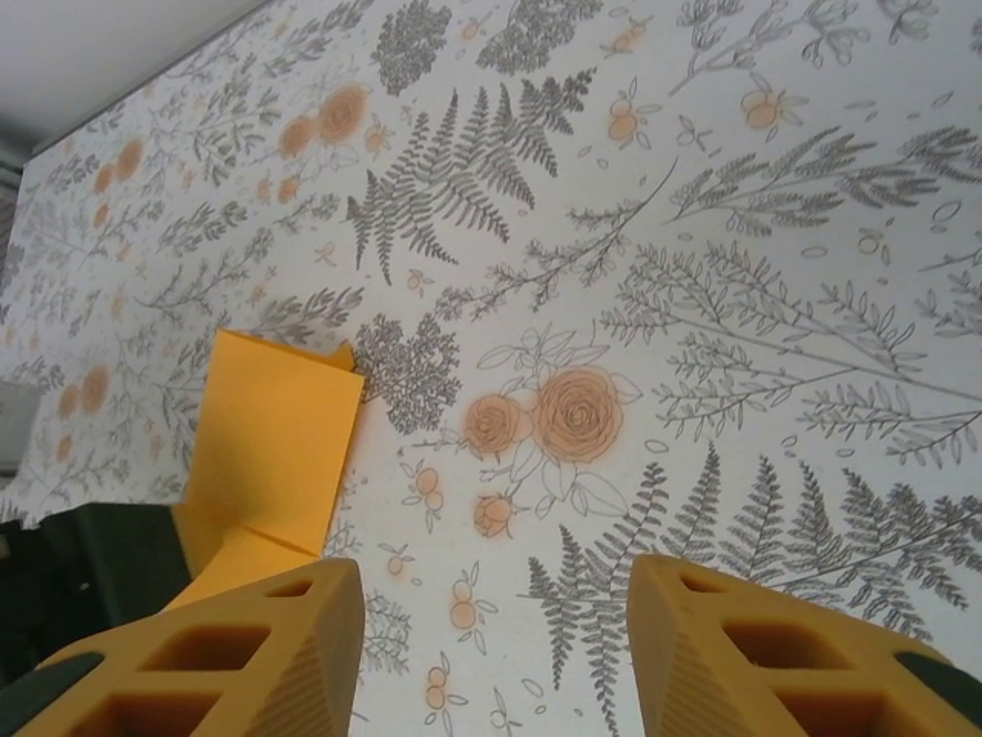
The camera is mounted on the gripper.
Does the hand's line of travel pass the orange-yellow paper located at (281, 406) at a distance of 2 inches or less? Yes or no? No.
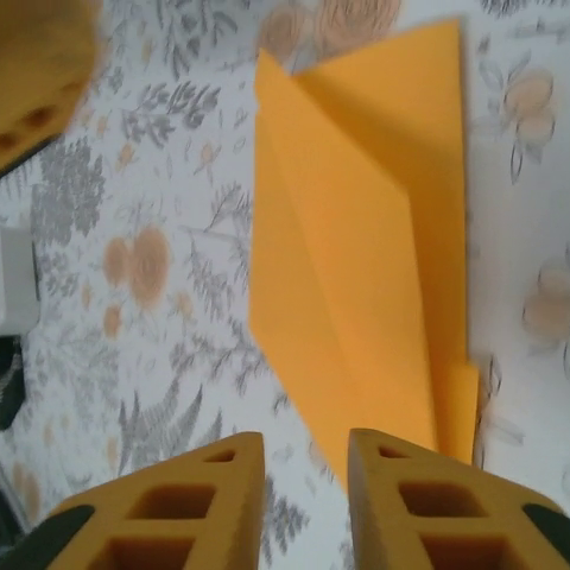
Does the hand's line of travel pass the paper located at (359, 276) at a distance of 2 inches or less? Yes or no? Yes.
